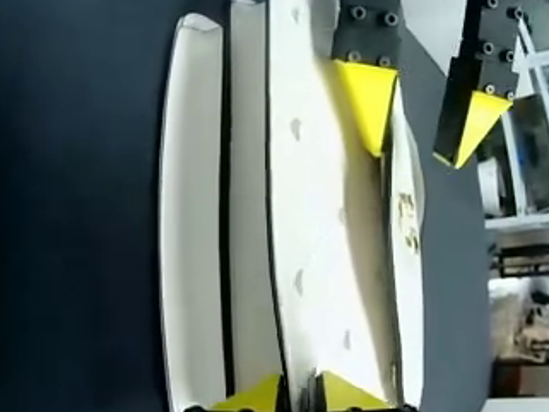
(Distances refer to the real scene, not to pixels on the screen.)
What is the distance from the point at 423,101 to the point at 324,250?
365 millimetres

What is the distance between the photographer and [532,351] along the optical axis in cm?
269.7

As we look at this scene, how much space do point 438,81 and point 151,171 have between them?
0.495 m

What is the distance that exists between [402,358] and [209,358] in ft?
0.273

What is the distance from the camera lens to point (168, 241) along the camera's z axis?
134 mm

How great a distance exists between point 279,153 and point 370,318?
0.245 feet

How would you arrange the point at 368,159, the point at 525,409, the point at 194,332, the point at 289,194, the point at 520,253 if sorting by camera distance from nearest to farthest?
1. the point at 289,194
2. the point at 194,332
3. the point at 368,159
4. the point at 525,409
5. the point at 520,253

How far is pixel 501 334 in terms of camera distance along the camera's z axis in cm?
296.4

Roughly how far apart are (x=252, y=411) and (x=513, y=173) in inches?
105.58

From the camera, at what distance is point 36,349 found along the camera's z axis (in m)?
0.092

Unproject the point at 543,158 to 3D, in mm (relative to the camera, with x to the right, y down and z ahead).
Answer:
(1845, -381, 2005)

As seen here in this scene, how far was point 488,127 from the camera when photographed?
14.0 centimetres

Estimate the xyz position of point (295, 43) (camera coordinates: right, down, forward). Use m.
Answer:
(0.007, -0.060, 0.124)

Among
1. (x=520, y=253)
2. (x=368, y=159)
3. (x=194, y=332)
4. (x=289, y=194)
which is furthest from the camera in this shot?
(x=520, y=253)

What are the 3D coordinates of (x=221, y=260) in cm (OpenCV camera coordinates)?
(-2.0, 2.1, 13.7)

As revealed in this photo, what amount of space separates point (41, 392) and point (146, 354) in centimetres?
4.3

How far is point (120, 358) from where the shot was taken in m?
0.113

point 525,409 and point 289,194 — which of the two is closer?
point 289,194

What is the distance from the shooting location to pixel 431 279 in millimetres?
343

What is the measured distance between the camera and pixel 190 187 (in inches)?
5.60

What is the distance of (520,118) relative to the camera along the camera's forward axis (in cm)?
217.4

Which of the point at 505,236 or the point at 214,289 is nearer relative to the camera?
the point at 214,289

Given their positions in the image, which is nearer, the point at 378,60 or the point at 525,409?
the point at 378,60
